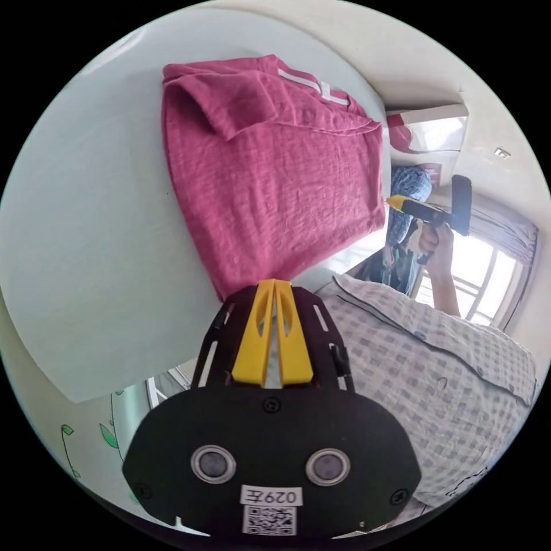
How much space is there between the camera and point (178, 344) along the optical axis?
0.18 metres

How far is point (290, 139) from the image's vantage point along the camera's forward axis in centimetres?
17.1

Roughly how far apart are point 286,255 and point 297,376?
0.20 meters

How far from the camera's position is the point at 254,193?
0.545 feet

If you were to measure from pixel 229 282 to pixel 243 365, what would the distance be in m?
0.13

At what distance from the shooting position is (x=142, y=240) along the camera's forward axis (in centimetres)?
12.3

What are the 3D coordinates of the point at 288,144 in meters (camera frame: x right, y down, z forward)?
(0.014, -0.185, 0.174)

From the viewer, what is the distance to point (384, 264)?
3.429 feet

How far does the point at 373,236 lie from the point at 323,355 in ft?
1.75

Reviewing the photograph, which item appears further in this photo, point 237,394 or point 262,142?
point 262,142

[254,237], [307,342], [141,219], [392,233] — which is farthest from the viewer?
[392,233]

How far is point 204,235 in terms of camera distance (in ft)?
0.48

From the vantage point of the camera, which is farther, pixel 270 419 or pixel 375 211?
pixel 375 211

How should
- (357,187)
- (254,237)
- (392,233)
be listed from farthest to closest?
(392,233) > (357,187) > (254,237)

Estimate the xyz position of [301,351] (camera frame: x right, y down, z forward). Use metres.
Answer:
(0.011, 0.033, 0.071)

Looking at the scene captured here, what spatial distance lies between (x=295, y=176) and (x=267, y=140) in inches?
2.62

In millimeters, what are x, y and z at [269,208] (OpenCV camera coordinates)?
(-11, -90, 191)

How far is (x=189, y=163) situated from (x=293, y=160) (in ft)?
0.46

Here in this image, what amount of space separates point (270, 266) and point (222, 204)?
109mm

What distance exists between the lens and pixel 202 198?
13.3 cm

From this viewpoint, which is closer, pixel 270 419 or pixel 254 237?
pixel 270 419

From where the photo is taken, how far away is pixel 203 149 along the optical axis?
11.4 centimetres

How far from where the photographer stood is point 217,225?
0.501 feet
